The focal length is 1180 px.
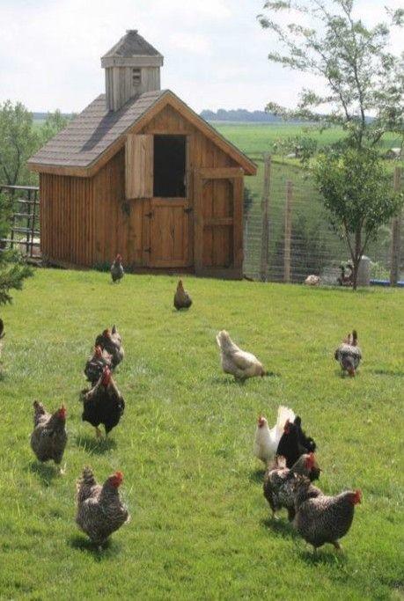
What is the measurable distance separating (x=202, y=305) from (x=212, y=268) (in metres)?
9.64

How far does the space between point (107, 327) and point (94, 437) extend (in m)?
8.26

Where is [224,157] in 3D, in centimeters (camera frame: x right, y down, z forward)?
(67, -417, 3450)

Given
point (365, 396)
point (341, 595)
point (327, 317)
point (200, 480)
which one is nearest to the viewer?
point (341, 595)

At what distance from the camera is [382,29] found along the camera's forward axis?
4225 cm

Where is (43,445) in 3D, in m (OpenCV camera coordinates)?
(-1.57, 1.44, 11.72)

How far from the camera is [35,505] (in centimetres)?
1075

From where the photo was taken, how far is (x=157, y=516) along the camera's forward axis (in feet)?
34.8

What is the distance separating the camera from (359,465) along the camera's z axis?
12.4 metres

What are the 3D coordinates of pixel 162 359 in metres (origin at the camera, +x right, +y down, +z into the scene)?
(-0.61, 0.91, 18.17)

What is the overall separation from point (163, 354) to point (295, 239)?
85.4 feet

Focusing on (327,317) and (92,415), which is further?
(327,317)

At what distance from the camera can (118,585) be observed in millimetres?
9188

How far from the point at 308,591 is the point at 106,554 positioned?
5.65ft

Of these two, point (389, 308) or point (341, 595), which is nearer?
point (341, 595)

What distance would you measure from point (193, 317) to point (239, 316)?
3.51 ft

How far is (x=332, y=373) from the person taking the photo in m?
17.7

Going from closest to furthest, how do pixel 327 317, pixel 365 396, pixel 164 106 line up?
pixel 365 396 → pixel 327 317 → pixel 164 106

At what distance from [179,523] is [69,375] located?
21.0 feet

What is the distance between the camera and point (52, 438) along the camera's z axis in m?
11.7

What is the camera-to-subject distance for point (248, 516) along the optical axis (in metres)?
10.7

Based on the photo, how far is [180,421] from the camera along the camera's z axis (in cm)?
1418

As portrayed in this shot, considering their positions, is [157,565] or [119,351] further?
[119,351]
